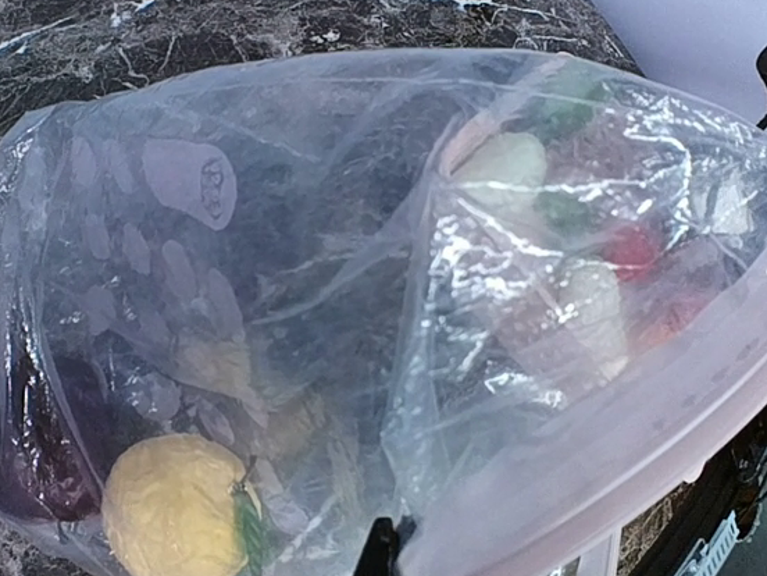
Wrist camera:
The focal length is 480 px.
Ignoring sideways offset, the yellow-peach ball @ (178,509) is ahead of the fingertips along the gripper's axis by 7 cm.
The lateral move that lines the hand up with the yellow-peach ball @ (178,509) is 10 cm left.
